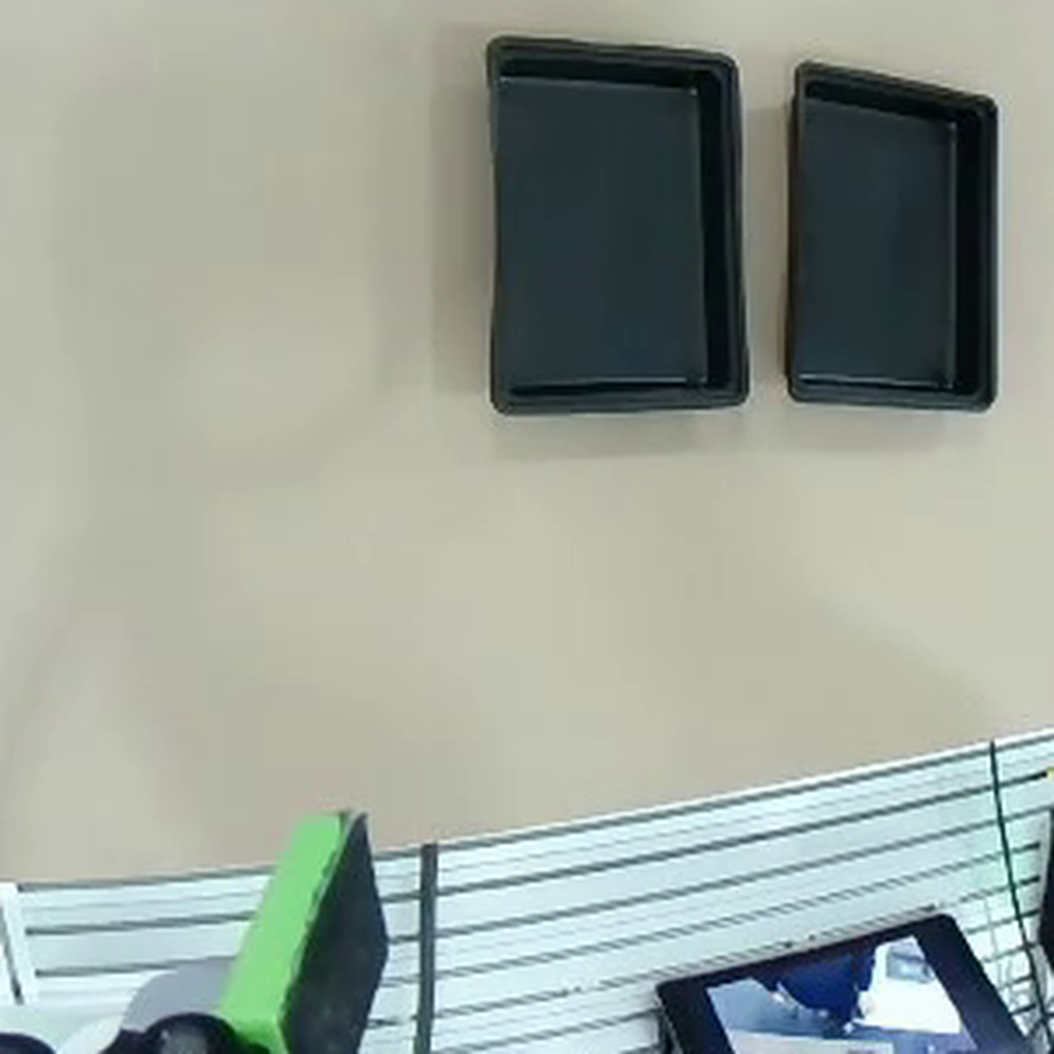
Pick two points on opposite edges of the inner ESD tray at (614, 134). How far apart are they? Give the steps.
Actual size ~ 12.7 cm
Edge pixels: (500, 226), (738, 223)
Apparent size = sqrt((738 - 500)**2 + (226 - 223)**2) = 238 px
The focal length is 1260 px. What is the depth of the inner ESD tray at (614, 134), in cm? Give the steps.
Distance = focal length * actual size / apparent size = 1260 * 12.7 / 238 = 67.2 cm
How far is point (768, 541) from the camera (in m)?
0.706
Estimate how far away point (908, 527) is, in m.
0.745
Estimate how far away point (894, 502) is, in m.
0.740
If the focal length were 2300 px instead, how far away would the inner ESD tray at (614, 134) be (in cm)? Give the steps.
Distance = focal length * actual size / apparent size = 2300 * 12.7 / 238 = 122.7 cm
